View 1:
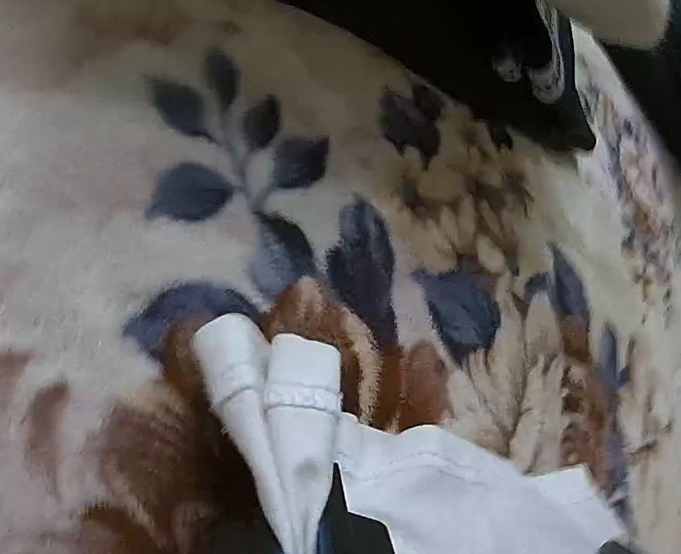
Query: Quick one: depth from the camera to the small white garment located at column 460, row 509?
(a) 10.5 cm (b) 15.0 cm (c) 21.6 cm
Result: b
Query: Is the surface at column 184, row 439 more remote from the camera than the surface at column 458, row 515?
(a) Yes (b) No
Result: b
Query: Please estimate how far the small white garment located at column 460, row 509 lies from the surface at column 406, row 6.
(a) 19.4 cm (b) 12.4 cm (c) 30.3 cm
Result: a
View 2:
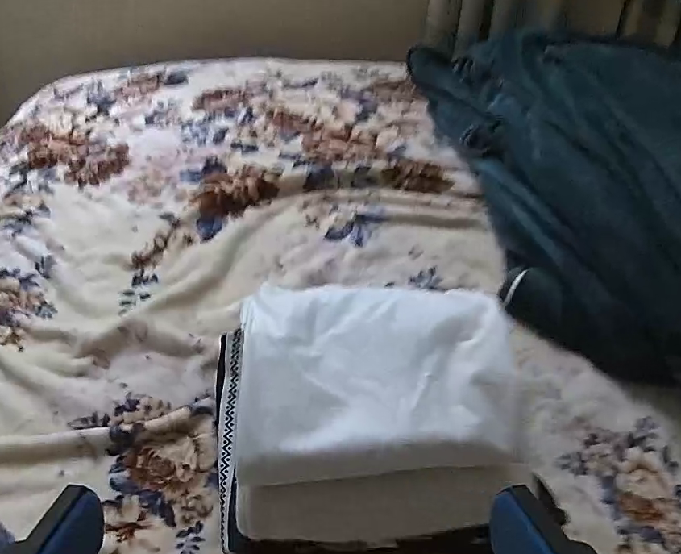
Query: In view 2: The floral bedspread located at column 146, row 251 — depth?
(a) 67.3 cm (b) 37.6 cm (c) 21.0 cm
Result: a
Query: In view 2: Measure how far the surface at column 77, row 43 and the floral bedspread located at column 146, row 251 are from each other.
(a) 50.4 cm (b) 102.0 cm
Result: b
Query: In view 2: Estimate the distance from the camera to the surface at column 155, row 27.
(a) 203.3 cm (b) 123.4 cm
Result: b
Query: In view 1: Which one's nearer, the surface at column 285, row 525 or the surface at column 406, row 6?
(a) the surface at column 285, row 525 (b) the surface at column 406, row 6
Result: a
